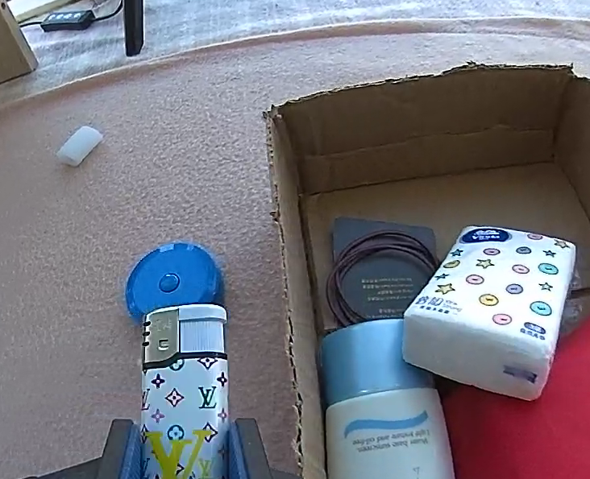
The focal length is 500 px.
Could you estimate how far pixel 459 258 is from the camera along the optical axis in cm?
18.8

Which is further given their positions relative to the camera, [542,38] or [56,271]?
[542,38]

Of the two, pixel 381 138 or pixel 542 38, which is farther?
pixel 542 38

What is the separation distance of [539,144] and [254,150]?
16.8cm

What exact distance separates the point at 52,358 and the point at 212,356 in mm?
163

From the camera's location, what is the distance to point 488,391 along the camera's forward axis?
166mm

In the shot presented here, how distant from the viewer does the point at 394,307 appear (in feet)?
0.714

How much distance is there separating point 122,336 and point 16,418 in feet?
0.246

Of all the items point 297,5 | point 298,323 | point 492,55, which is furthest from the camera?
point 297,5

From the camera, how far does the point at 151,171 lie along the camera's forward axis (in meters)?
0.303

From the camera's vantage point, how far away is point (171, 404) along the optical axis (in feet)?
0.376

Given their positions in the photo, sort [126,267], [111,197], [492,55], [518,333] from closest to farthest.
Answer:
[518,333] → [126,267] → [111,197] → [492,55]

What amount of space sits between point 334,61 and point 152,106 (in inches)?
5.21

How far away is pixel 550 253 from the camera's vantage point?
18.1 cm

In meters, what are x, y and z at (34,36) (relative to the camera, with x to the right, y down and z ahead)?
(-0.269, -0.235, 0.460)

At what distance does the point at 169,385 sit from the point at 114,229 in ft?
0.609

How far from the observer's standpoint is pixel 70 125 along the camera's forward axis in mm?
346

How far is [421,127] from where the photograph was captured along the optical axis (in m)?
0.240

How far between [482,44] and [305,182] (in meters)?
0.191

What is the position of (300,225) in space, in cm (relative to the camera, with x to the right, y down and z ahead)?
(0.3, -0.7, 24.0)

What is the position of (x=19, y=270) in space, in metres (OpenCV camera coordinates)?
(-0.170, 0.016, 0.276)

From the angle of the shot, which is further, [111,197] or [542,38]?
[542,38]

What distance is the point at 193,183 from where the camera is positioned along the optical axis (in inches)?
11.44
